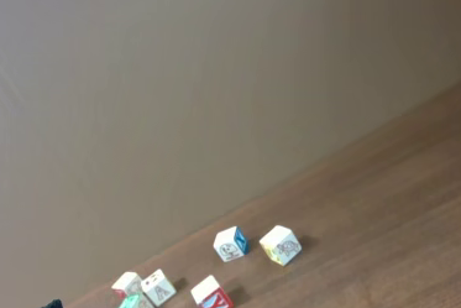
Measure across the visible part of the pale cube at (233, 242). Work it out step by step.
Physical span ≈ 4.1 cm
Edges: (215, 250), (245, 238)
Apparent span = √((245 − 215)² + (250 − 238)²) = 32 px
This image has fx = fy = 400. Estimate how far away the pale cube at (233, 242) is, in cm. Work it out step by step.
Distance from the camera = focal length × physical span / apparent span = 400 × 4.1 / 32 = 51.2 cm
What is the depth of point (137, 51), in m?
0.551
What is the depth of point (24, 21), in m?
0.518
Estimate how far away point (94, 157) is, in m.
0.596
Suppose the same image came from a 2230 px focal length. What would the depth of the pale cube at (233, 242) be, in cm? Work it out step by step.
Distance from the camera = focal length × physical span / apparent span = 2230 × 4.1 / 32 = 285.7 cm
